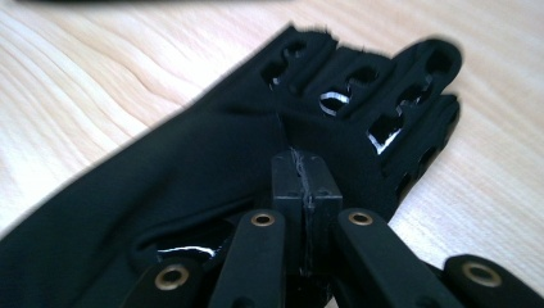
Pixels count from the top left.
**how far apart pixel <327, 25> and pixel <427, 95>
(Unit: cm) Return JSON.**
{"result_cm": 7.5}

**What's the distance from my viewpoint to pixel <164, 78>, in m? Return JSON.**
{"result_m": 0.146}

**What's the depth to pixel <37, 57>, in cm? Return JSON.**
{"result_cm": 15.3}

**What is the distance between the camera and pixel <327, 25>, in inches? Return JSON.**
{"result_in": 6.5}

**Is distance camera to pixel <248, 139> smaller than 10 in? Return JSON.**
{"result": true}

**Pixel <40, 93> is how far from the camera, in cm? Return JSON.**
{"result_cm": 14.2}

